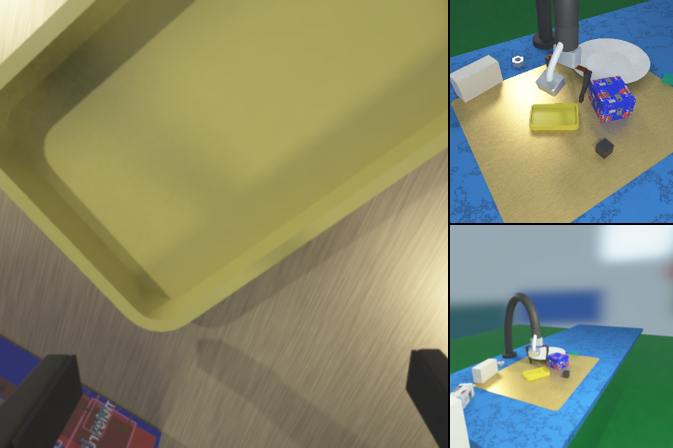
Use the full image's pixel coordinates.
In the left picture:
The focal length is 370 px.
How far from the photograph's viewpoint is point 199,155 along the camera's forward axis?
0.096 meters

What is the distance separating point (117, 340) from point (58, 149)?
0.060 metres

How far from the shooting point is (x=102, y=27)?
8.9 centimetres

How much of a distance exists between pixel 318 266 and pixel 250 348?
3.5cm

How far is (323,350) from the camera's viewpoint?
0.379 ft

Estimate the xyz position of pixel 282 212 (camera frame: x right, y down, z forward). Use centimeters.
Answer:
(1.6, -0.3, 9.9)

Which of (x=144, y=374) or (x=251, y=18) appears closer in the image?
(x=251, y=18)

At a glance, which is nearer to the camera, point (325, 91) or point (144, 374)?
point (325, 91)

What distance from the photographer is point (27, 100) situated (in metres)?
0.095

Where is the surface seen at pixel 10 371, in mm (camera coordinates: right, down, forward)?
(-62, 43, 112)

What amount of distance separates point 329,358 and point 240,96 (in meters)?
0.084

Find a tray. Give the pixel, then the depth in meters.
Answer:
[230,127], 0.093 meters

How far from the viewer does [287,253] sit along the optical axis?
9.1 centimetres

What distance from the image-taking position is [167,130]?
95 mm

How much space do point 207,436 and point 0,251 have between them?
9.0cm

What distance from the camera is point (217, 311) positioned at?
0.372 feet

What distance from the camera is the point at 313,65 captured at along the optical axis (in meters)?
0.088
